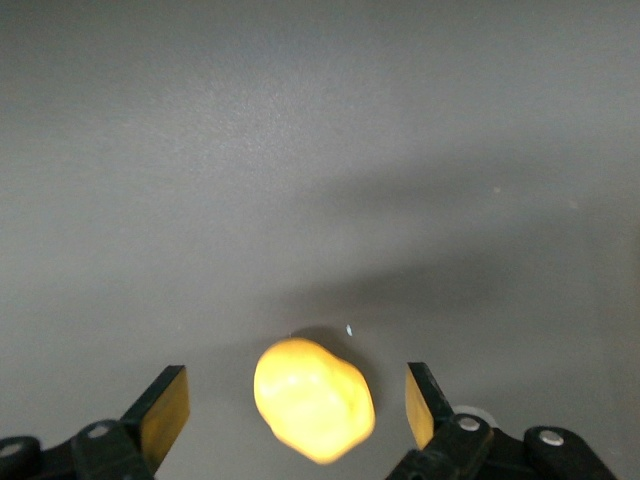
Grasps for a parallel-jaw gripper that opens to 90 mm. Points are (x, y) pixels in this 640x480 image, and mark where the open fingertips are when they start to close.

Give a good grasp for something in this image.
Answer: [[263, 422], [343, 344]]

